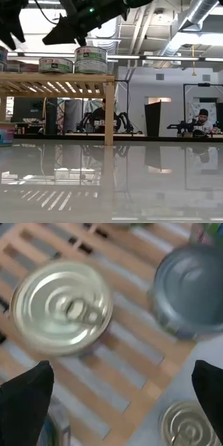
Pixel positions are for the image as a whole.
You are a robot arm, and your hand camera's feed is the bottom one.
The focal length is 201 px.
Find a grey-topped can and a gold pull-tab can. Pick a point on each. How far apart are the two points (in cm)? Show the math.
Grey-topped can: pixel (202, 290), depth: about 16.2 cm
Gold pull-tab can: pixel (61, 307), depth: about 16.9 cm
Offset in the image plane: about 11.7 cm
Depth offset = 16.9 - 16.2 = 0.7 cm
Straight-line distance = sqrt(offset in the image plane^2 + depth offset^2) = sqrt(11.7^2 + 0.7^2) = 11.7 cm
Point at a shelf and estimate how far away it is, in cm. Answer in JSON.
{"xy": [121, 356], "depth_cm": 19.3}
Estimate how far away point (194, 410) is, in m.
0.286
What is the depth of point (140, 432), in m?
0.325
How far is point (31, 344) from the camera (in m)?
0.162
